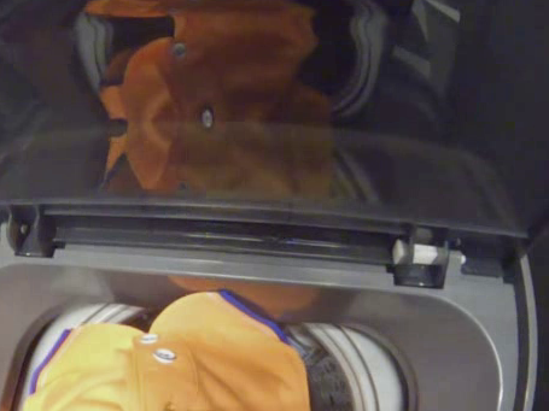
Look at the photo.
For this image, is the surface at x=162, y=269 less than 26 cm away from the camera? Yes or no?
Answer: yes
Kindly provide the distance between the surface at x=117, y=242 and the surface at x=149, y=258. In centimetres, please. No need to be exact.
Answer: 2 cm
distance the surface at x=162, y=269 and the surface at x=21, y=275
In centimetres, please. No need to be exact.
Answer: 9 cm
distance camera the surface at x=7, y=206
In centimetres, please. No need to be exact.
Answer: 19 cm
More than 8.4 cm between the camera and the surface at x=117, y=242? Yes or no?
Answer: yes
